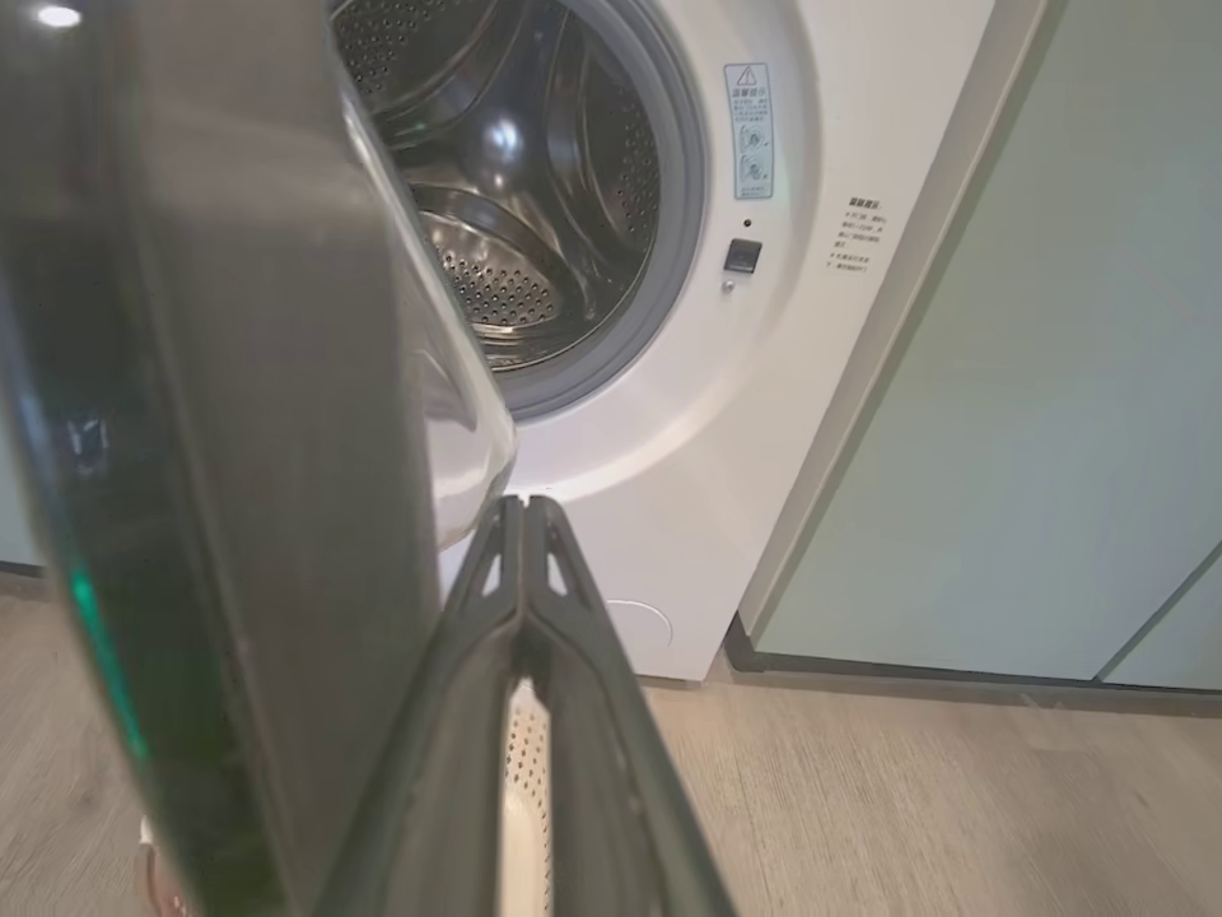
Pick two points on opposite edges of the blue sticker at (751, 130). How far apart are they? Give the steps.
Physical size ≈ 7.9 cm
Opposite edges: (746, 64), (757, 197)
Apparent size = √((757 - 746)² + (197 - 64)²) = 133 px
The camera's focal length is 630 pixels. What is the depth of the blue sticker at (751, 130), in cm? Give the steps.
Distance = focal length × physical size / apparent size = 630 × 7.9 / 133 = 37.4 cm
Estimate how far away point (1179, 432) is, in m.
0.499
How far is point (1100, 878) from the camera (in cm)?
58.2
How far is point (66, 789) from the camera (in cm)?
54.3
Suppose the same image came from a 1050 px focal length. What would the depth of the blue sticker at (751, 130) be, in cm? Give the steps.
Distance = focal length × physical size / apparent size = 1050 × 7.9 / 133 = 62.4 cm
